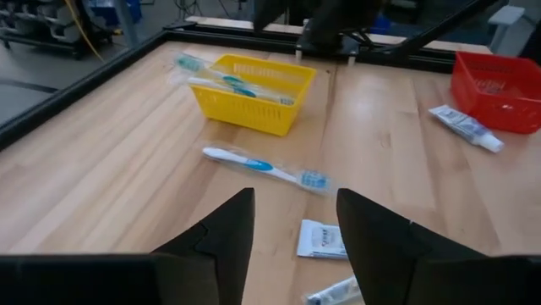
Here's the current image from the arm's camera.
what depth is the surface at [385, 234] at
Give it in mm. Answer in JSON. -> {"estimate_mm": 69}
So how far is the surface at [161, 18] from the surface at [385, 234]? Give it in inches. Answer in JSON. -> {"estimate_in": 150.1}
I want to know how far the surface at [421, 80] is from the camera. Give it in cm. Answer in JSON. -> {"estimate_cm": 50.1}
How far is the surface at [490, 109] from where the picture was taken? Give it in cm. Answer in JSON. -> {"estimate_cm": 37.2}
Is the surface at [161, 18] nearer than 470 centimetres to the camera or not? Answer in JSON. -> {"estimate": true}
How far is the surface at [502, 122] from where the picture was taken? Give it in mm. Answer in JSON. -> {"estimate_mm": 380}
